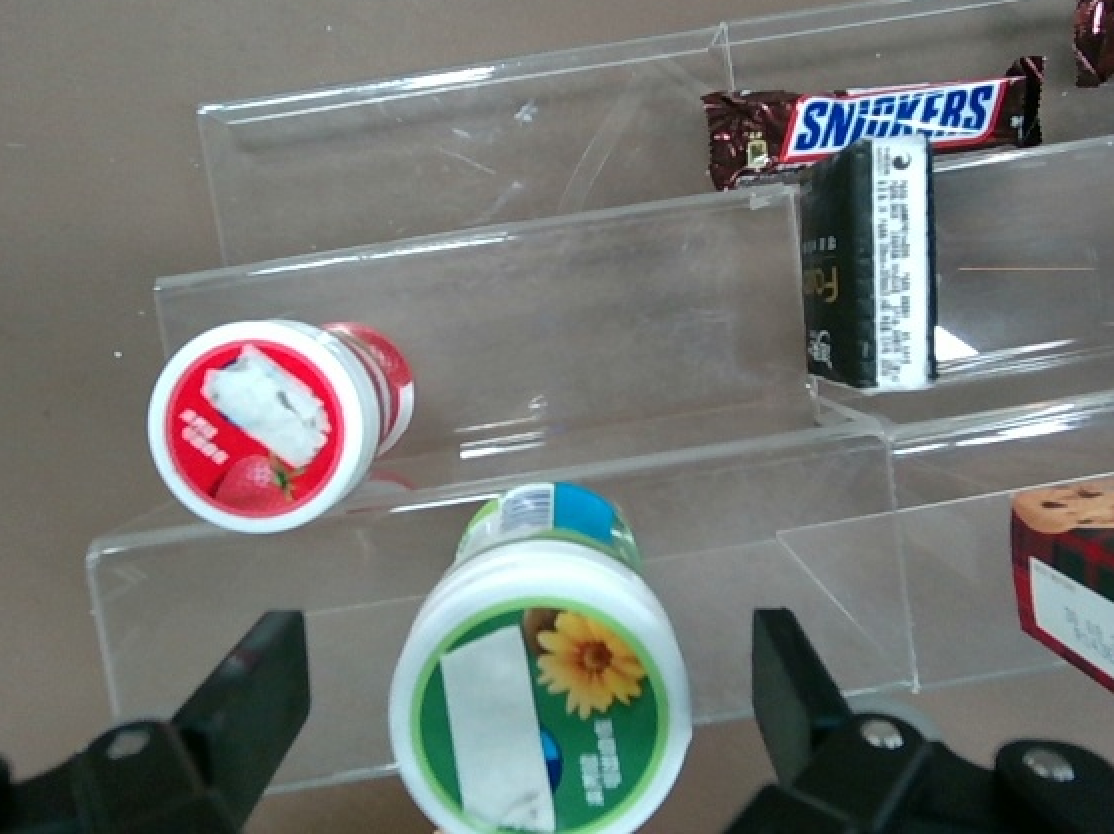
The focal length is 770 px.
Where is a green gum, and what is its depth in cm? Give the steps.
Pixel: (539, 683)
Endpoints: (399, 657), (683, 657)
Size in the image = 683 - 399 = 284 px
Real size: about 5.1 cm
Depth = focal length * real size / size in the image = 770 * 5.1 / 284 = 13.8 cm
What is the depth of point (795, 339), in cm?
28.7
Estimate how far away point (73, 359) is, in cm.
36.1
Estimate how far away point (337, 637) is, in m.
0.22
